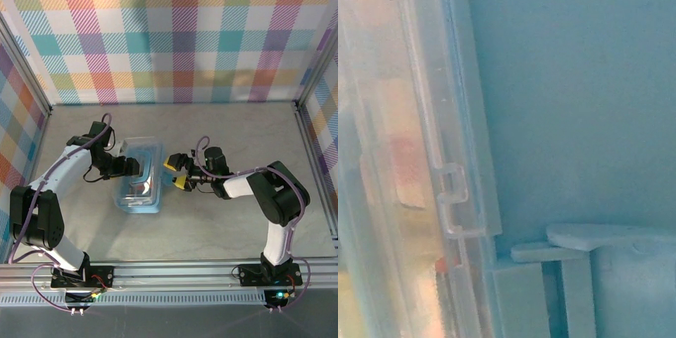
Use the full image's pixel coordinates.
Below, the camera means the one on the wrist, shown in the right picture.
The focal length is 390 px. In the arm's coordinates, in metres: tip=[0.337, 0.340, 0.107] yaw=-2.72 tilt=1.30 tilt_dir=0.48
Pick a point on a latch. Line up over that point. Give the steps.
Latch: at (547, 296)
Where the gripper would land: (528, 335)
Offset right in the picture ~ -0.001 m
Offset up in the picture ~ 0.009 m
Picture right, in the arm's axes = (cos(yaw), sin(yaw)) = (cos(-2.72), sin(-2.72)) = (-0.912, -0.409)
Picture up, in the arm's axes = (-sin(yaw), cos(yaw)) = (0.409, -0.912)
Move = offset right * picture right + offset up * picture up = -0.001 * (-0.912, -0.409) + 0.009 * (0.409, -0.912) = (0.005, -0.008) m
New position = tip + move = (0.337, 0.340) + (0.005, -0.008) = (0.342, 0.332) m
Distance to move = sqrt(0.005**2 + (-0.008)**2) = 0.009 m
Lined up before the move (within 0.02 m)? 0.009 < 0.02, so yes
